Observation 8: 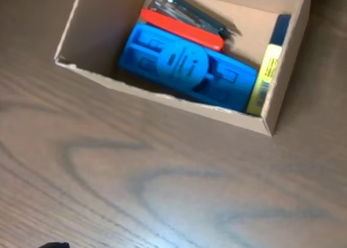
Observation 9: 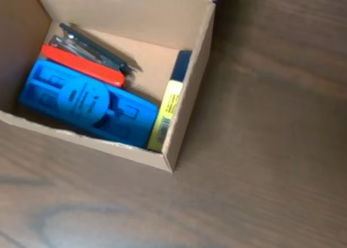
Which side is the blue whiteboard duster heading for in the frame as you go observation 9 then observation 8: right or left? Right.
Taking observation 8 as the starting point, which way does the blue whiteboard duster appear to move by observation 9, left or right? Left.
